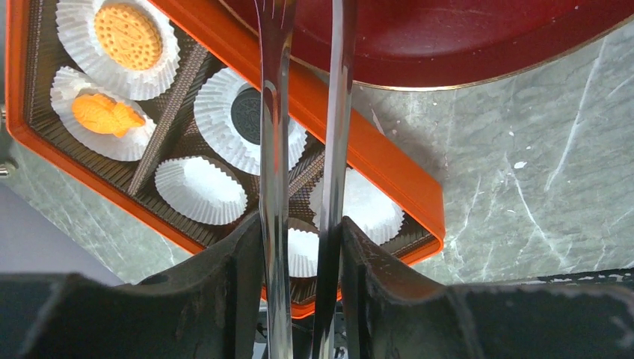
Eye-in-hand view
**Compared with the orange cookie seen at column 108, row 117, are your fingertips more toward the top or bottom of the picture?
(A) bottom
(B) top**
A

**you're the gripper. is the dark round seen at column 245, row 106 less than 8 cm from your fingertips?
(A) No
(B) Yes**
A

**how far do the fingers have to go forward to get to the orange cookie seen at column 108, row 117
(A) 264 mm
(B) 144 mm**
B

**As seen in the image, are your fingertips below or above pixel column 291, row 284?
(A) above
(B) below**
A

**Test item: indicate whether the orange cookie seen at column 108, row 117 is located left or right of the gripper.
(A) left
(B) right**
A

